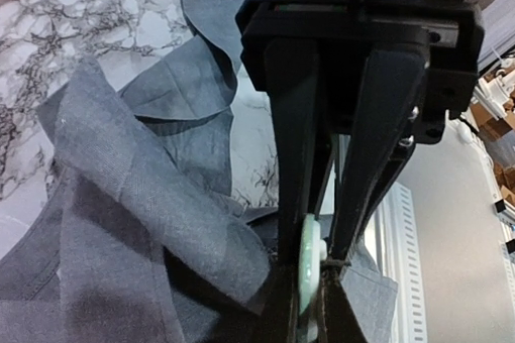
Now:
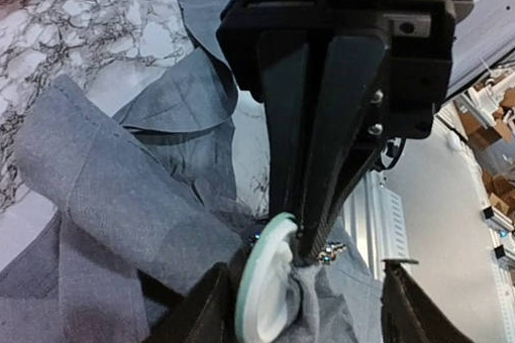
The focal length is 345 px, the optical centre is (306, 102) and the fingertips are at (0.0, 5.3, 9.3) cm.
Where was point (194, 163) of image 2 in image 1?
[187, 155]
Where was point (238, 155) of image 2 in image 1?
[239, 148]
